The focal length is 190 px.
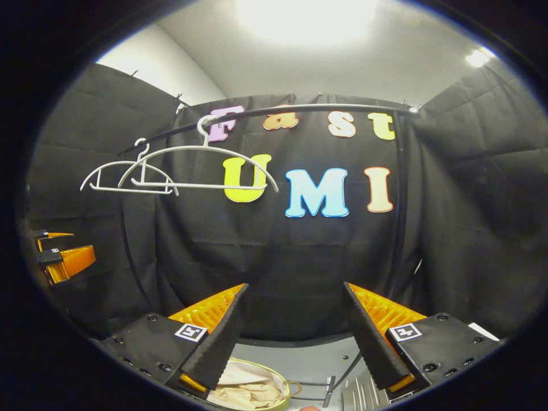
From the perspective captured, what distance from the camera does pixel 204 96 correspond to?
84.00 inches

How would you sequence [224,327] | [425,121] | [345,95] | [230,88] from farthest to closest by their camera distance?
[230,88] > [345,95] > [425,121] > [224,327]

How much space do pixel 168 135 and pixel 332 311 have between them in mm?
1168

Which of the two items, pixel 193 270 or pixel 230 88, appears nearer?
pixel 193 270

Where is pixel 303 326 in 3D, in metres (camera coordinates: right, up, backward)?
(0.143, -0.793, -0.829)

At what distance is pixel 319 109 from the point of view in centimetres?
30.7

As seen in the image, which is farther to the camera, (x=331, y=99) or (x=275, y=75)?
(x=275, y=75)

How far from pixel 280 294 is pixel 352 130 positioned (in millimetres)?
1170

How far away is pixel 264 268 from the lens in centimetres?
90.0

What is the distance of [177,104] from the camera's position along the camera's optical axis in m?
1.240

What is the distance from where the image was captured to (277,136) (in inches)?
42.26

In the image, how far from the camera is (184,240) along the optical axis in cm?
97.0

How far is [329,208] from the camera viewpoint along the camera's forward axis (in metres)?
0.914

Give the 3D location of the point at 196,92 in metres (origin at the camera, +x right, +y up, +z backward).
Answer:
(-1.186, 1.816, -1.955)

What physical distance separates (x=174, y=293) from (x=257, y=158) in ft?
3.628

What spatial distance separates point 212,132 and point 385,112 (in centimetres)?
118.6

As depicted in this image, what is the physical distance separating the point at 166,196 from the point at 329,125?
1.161 meters

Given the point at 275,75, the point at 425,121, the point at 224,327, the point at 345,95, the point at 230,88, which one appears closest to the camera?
the point at 224,327

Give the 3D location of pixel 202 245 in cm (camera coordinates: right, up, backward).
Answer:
(-40.5, -24.7, -95.0)

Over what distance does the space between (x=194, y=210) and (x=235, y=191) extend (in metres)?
0.282

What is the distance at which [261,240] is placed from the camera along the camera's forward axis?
0.933 metres

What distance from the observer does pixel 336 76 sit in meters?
1.884

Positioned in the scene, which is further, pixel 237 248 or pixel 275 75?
pixel 275 75
